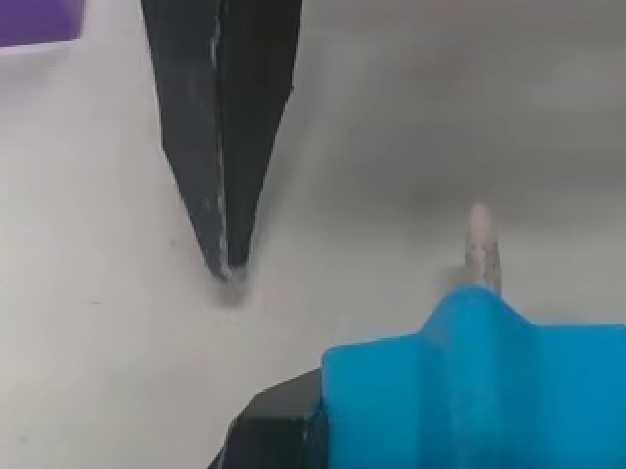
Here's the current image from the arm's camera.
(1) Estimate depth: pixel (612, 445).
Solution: 2.8 inches
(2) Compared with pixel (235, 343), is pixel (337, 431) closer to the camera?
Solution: yes
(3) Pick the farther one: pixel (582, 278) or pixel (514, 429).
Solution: pixel (582, 278)
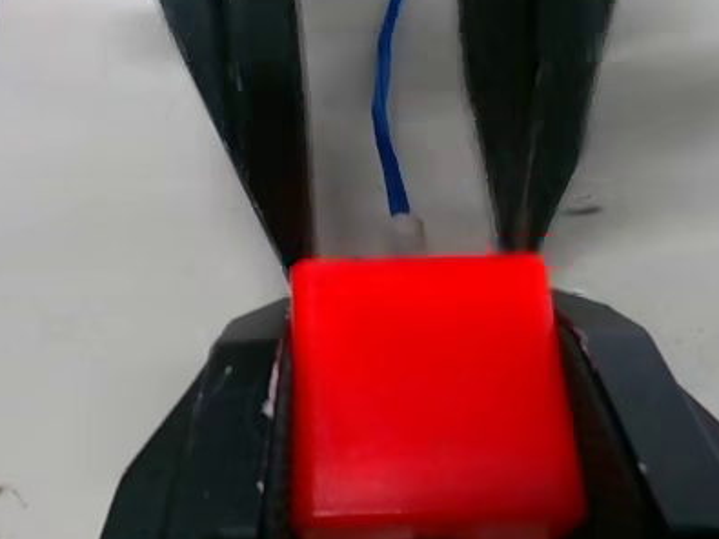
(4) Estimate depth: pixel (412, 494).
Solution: 2.7 inches
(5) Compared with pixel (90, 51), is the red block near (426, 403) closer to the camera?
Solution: yes
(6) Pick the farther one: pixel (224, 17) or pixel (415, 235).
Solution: pixel (415, 235)
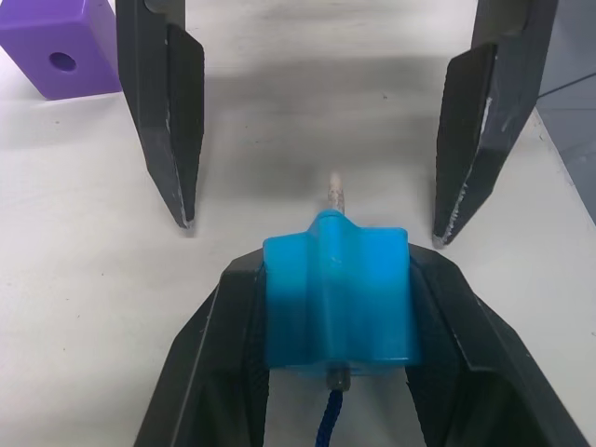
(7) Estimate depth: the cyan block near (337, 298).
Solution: 2.9 inches
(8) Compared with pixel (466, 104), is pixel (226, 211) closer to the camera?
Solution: no
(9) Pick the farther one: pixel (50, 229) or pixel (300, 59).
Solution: pixel (300, 59)
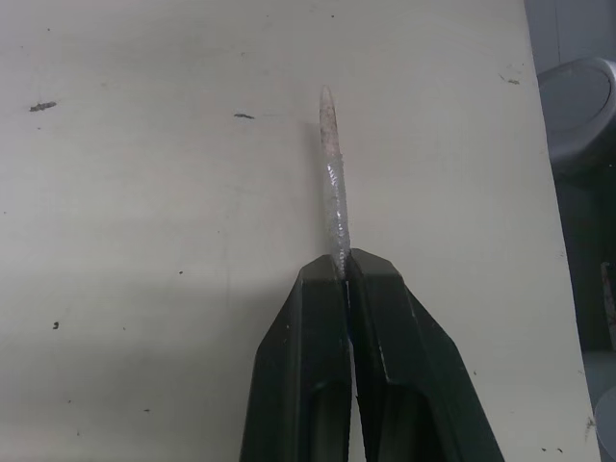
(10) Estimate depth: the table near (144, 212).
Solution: 4.2 inches
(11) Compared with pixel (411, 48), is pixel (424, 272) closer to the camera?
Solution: yes
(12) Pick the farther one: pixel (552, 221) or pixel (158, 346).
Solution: pixel (552, 221)
